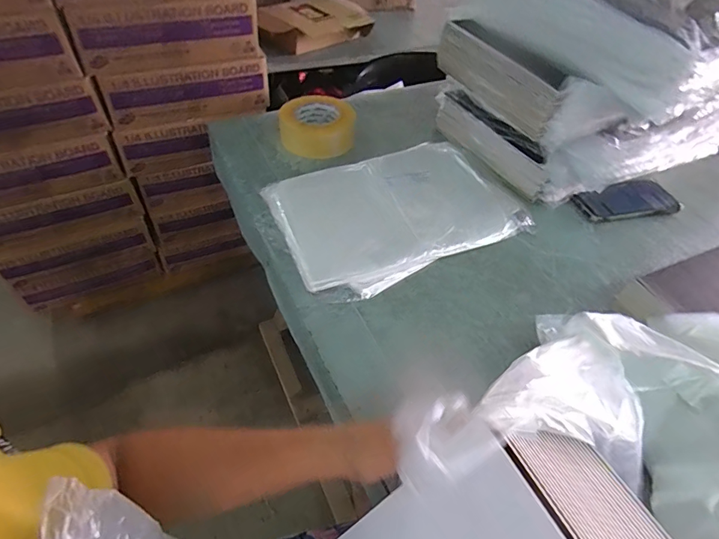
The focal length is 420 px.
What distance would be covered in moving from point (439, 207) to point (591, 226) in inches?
9.82

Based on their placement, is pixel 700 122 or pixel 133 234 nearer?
pixel 700 122

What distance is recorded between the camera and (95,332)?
1556 millimetres

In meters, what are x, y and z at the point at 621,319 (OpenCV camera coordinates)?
(0.283, 0.054, 0.457)

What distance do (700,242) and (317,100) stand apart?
68.8 cm

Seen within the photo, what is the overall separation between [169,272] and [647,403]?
148.6 centimetres

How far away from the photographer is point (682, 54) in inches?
19.56

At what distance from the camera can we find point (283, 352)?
1.19 m

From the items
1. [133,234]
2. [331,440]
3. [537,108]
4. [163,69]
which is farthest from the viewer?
[133,234]

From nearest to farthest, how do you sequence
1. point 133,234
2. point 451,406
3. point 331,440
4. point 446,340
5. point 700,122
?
point 451,406
point 331,440
point 446,340
point 700,122
point 133,234

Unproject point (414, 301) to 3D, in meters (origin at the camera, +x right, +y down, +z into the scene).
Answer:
(0.070, 0.041, 0.536)

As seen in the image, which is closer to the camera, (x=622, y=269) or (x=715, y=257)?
(x=715, y=257)

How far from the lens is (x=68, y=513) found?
15.9 centimetres

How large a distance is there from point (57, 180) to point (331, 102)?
85.9 cm

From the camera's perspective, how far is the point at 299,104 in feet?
2.56

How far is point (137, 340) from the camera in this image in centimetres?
156.6

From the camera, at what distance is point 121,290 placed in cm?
148.3

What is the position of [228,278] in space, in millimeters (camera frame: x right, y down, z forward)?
(-511, 36, 1605)

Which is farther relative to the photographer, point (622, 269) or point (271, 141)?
point (271, 141)

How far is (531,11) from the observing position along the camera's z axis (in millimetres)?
650

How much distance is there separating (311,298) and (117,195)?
0.99 metres

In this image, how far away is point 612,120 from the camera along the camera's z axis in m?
0.60

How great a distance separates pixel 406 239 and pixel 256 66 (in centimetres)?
83.3
